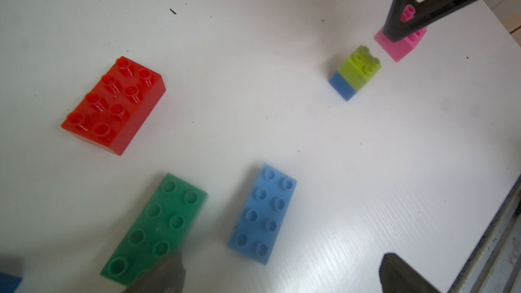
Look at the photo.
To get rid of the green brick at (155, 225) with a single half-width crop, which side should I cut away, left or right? left
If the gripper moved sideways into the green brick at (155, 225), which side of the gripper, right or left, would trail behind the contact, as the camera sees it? right
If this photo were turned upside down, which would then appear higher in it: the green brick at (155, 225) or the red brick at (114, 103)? the green brick
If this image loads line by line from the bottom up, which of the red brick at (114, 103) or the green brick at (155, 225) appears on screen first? the green brick
